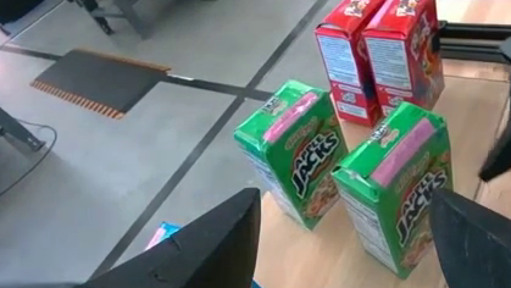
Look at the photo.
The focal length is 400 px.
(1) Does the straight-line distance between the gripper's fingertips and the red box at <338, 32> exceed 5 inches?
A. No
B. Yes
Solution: B
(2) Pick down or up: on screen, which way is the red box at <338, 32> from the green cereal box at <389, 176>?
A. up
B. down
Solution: A
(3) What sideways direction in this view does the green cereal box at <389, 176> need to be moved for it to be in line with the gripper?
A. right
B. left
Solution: B
